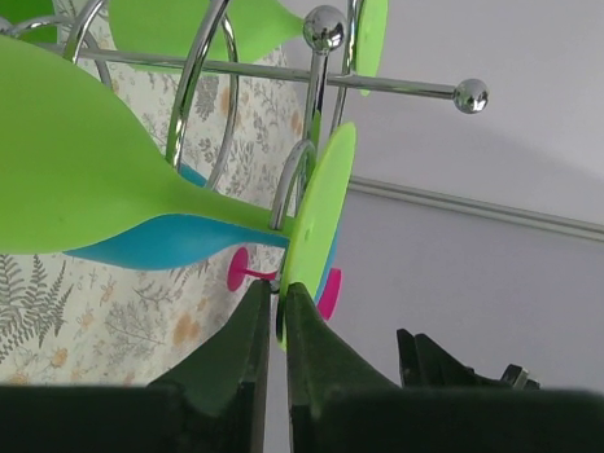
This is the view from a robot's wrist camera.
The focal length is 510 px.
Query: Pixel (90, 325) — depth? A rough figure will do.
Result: 494 mm.
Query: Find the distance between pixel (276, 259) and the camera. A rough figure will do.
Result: 1033 mm.
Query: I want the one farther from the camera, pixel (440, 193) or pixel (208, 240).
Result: Pixel (440, 193).
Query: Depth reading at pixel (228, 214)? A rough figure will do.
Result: 159 mm.
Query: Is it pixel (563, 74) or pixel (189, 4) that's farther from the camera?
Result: Pixel (563, 74).
